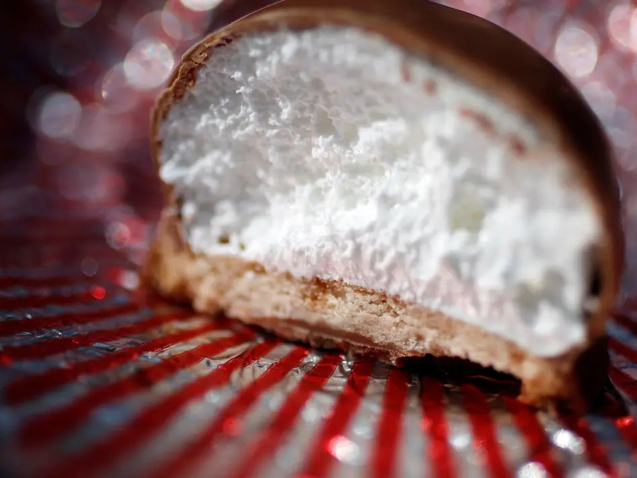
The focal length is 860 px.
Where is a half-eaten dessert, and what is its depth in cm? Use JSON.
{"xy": [390, 189], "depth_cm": 8.5}
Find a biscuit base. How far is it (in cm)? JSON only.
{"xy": [362, 321], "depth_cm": 9.2}
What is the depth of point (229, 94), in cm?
9.2
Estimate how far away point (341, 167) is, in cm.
8.9
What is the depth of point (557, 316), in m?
0.077
